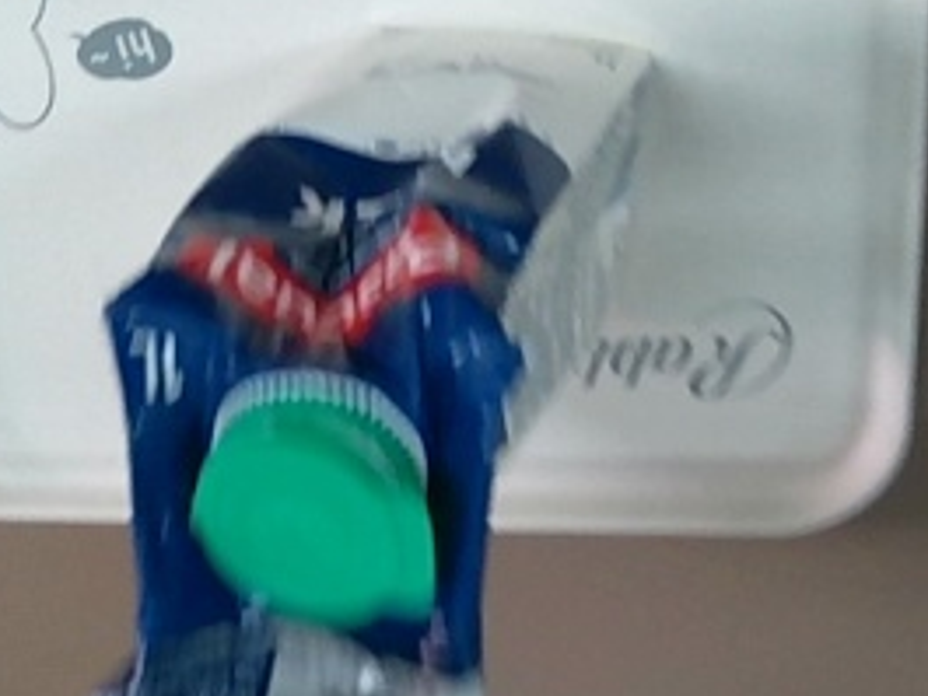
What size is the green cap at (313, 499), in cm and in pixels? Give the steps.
Actual size ≈ 3.5 cm
Edge pixels: (313, 372), (313, 620)
Apparent size = 620 - 372 = 248 px
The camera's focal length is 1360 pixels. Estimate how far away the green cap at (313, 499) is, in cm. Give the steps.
Depth = focal length · actual size / apparent size = 1360 · 3.5 / 248 = 19.2 cm
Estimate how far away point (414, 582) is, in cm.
18.4
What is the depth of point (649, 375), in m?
0.372
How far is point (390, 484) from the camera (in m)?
0.180
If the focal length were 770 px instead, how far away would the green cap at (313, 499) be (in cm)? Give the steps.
Depth = focal length · actual size / apparent size = 770 · 3.5 / 248 = 10.9 cm
